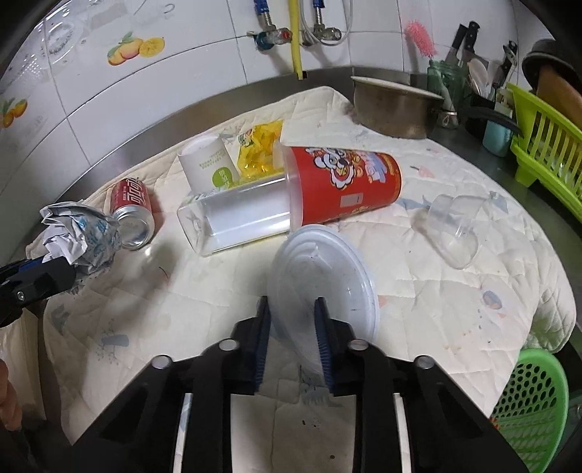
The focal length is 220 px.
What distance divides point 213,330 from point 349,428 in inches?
5.00

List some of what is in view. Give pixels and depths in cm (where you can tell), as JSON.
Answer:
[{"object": "white plastic lid", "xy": [324, 277], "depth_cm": 13.4}, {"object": "clear sleeve", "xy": [248, 213]}, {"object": "green mesh basket", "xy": [531, 404]}, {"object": "metal pot", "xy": [395, 106], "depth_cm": 29.1}, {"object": "utensil jar", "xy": [446, 86], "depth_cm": 32.0}, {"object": "clear small cup", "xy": [453, 229]}]

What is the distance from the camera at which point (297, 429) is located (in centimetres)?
11.0

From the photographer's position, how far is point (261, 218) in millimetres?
237

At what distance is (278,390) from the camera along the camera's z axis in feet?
0.425

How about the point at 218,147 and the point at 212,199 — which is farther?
the point at 218,147

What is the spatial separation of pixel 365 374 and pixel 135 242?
0.928 ft

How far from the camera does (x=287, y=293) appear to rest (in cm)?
13.1

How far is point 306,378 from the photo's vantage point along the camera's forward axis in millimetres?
133

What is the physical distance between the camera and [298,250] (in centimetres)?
13.5

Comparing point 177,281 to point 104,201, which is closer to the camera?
point 177,281

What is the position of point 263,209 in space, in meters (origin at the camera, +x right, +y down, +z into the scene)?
(-0.027, -0.040, 0.231)

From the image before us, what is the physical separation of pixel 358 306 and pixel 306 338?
0.037 metres

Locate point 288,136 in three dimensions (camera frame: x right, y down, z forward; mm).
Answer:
(-3, -208, 383)

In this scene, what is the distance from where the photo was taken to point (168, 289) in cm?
19.9

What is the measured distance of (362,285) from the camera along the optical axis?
0.405 ft

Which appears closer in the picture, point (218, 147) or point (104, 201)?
point (218, 147)

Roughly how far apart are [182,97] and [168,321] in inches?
13.99
